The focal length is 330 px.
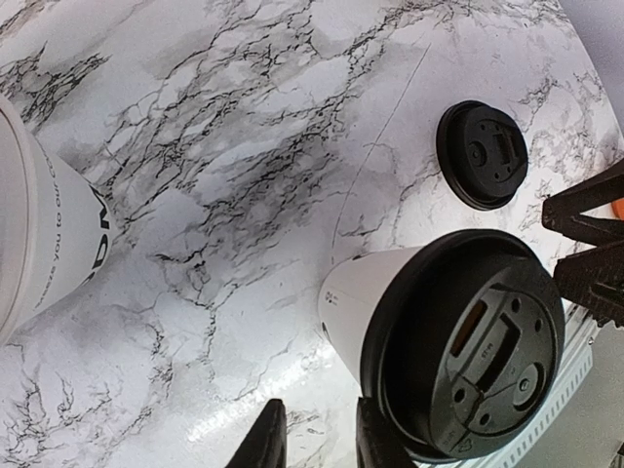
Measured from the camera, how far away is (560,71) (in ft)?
0.934

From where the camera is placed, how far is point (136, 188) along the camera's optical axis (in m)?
0.169

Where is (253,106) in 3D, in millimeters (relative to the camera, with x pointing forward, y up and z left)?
(188, 82, 39)

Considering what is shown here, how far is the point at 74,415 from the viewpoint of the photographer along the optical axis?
15.3 cm

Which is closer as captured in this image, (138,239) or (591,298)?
(591,298)

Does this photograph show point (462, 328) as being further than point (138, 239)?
No

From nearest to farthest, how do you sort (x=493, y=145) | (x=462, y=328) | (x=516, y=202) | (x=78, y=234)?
(x=462, y=328)
(x=78, y=234)
(x=493, y=145)
(x=516, y=202)

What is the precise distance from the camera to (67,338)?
155 millimetres

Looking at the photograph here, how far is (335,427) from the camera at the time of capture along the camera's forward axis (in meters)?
0.202

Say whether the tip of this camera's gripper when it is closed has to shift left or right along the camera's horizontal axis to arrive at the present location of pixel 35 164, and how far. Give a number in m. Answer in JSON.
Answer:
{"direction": "left", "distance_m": 0.081}

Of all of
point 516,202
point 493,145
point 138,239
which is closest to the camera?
point 138,239

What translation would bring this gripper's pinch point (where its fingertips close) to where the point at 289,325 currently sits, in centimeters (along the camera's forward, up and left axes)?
(10.1, 0.2, 1.8)

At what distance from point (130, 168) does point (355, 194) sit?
139 mm

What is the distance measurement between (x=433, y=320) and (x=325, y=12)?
8.80 inches

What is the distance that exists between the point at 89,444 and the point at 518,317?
0.252 m

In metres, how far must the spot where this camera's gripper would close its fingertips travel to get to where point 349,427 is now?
0.138

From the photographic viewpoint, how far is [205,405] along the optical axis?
17.8 centimetres

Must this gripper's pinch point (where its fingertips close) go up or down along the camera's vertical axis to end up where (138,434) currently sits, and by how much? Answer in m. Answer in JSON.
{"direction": "down", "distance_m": 0.071}

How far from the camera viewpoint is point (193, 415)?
17.6 centimetres

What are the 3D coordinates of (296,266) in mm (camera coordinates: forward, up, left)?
(195, -16, 12)

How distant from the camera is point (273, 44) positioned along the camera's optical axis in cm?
19.1

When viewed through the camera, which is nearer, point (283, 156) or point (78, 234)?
point (78, 234)

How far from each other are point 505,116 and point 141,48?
0.270m

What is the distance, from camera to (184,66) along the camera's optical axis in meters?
0.176

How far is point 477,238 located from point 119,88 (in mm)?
209

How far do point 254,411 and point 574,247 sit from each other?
34.2 centimetres

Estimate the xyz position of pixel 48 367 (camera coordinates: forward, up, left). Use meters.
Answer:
(0.149, -0.080, 0.170)
